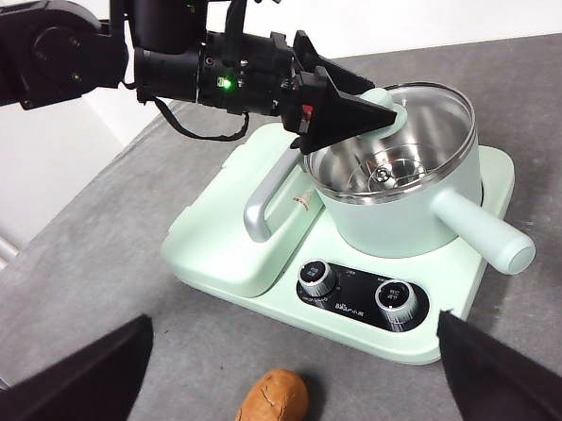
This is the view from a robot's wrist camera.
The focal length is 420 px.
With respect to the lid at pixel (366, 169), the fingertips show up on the left side of the frame.
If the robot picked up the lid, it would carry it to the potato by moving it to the left in the frame.
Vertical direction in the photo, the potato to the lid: up.
